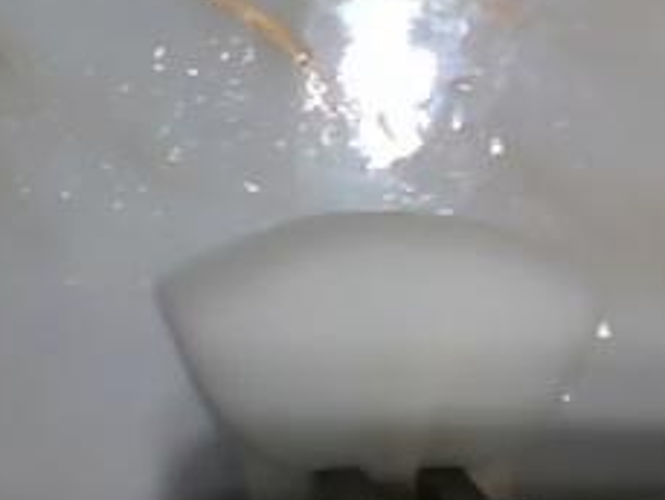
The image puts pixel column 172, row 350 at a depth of 0.231 meters.
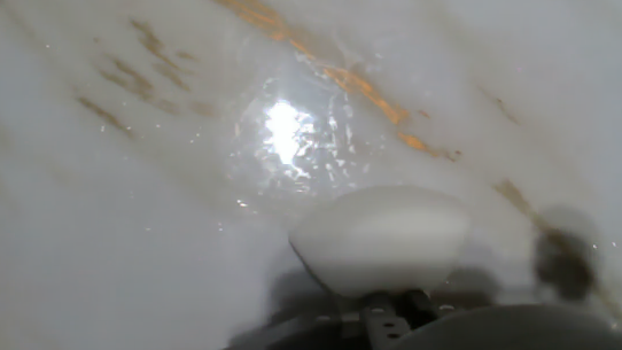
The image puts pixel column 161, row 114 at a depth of 0.223 meters.
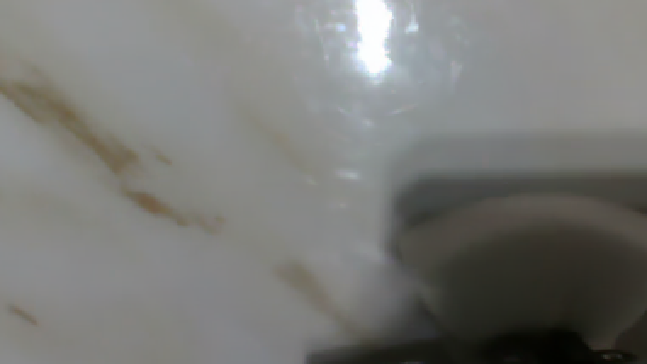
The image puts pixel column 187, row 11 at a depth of 0.213 meters.
